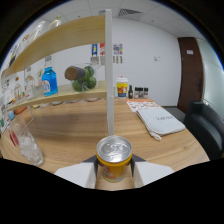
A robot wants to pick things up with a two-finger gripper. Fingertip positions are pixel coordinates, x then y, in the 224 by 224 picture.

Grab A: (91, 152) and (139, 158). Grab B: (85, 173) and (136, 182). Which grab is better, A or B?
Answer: A

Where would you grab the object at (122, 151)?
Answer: [[91, 157], [136, 157]]

